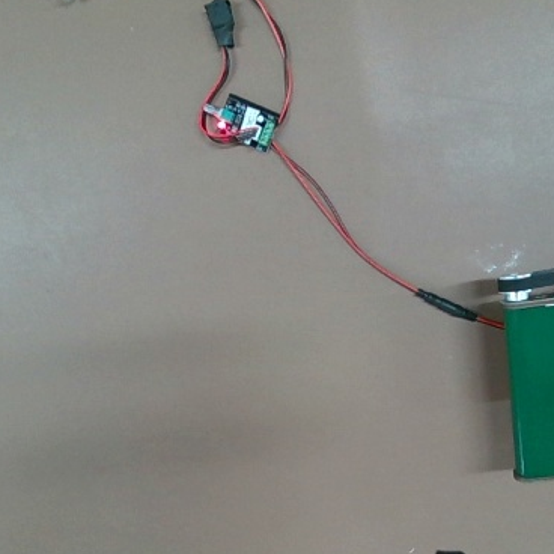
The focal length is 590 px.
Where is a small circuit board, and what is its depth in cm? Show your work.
Location: (243, 115)
Edges: (220, 111), (272, 134)
Size in the image = √((272 - 220)² + (134 - 111)²) = 57 px
Physical size ≈ 5.1 cm
Depth = focal length × physical size / size in the image = 590 × 5.1 / 57 = 52.8 cm
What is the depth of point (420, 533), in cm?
59.5
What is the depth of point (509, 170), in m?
0.52
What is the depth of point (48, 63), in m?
0.53
